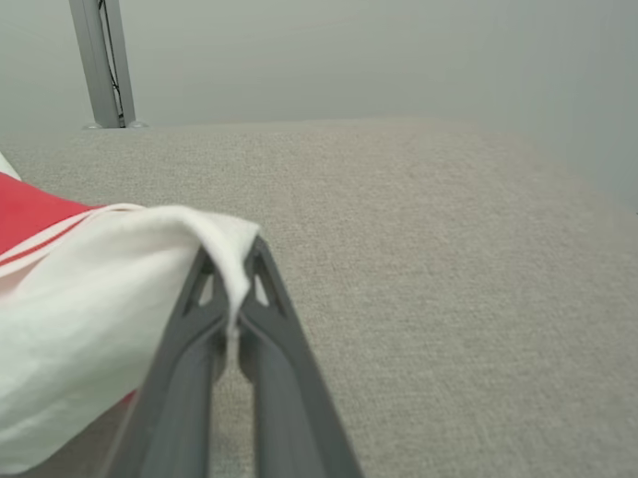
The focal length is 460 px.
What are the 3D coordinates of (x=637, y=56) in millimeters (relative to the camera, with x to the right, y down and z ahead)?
(467, -271, 725)

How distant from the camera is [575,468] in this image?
177 mm

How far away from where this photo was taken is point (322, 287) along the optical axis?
22.9cm

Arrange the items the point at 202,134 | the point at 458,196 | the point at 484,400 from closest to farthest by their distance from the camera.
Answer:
the point at 484,400
the point at 458,196
the point at 202,134

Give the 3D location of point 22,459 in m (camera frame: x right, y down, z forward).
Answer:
(-0.080, 0.061, 0.112)

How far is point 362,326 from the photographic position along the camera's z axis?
0.700 ft

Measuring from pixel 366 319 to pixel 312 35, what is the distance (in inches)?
20.72

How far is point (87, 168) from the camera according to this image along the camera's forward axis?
30.0 centimetres

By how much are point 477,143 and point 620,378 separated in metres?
0.225

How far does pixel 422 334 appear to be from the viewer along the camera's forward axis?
0.707ft

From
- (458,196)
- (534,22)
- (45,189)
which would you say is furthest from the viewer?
(534,22)

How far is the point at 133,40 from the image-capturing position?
58.5 centimetres

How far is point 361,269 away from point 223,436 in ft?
0.372

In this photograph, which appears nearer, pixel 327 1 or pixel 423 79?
pixel 327 1

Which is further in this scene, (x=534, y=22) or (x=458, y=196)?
(x=534, y=22)

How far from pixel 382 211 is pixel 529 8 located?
541 mm

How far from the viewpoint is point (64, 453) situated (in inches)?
5.84

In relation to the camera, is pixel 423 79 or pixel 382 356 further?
pixel 423 79

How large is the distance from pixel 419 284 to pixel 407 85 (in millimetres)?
531

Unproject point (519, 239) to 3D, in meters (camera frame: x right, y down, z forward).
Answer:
(0.114, 0.000, 0.282)

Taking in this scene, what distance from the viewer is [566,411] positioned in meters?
0.195

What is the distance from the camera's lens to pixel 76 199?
265 mm
